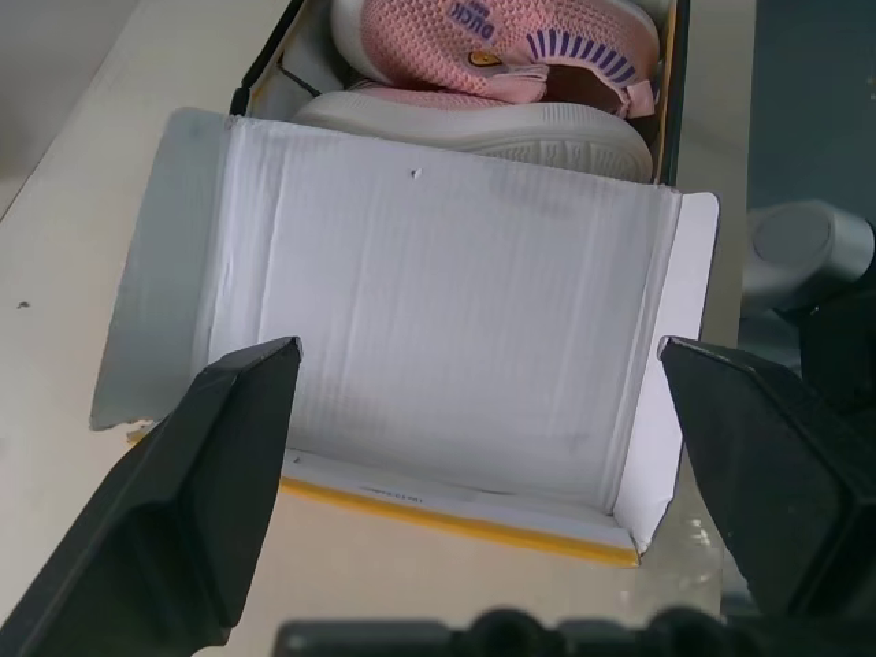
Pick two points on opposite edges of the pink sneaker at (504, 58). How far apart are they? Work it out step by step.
Real size ≈ 14.3 cm
Opposite edges: (345, 58), (657, 58)
Apparent size = 657 - 345 = 312 px
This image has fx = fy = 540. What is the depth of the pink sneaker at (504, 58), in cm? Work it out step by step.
Distance from the camera = focal length * real size / apparent size = 540 * 14.3 / 312 = 24.8 cm
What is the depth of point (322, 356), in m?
0.211
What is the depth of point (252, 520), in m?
0.078
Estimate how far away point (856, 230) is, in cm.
38.1
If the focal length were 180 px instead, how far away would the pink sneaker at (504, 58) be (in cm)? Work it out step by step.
Distance from the camera = focal length * real size / apparent size = 180 * 14.3 / 312 = 8.2 cm
